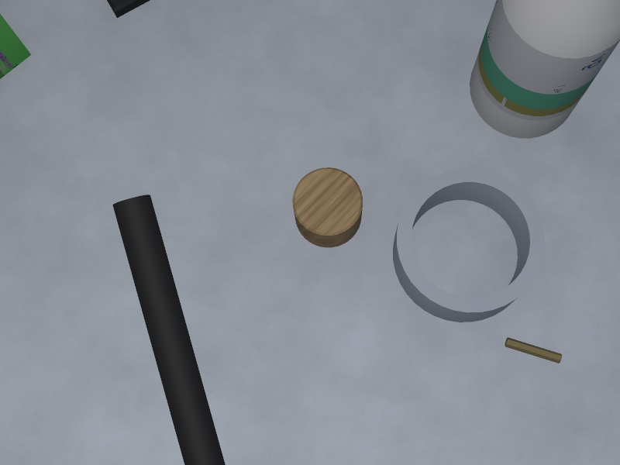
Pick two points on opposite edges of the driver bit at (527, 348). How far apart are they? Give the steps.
Real size ≈ 3.8 cm
Endpoints: (505, 341), (561, 359)
Apparent size = √((561 - 505)² + (359 - 341)²) = 59 px
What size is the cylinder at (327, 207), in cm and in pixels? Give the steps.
Real size ≈ 5.6 cm
Endpoints: (327, 167), (327, 247)
Apparent size = 247 - 167 = 80 px
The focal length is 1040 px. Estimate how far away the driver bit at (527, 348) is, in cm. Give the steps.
Distance = focal length × real size / apparent size = 1040 × 3.8 / 59 = 67.0 cm
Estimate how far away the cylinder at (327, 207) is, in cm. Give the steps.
Distance = focal length × real size / apparent size = 1040 × 5.6 / 80 = 72.8 cm
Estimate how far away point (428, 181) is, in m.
0.68
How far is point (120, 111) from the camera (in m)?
0.75
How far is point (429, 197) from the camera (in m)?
0.68
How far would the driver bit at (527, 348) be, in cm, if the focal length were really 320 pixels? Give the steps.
Distance = focal length × real size / apparent size = 320 × 3.8 / 59 = 20.6 cm
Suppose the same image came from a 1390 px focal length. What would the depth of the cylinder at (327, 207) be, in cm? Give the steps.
Distance = focal length × real size / apparent size = 1390 × 5.6 / 80 = 97.3 cm
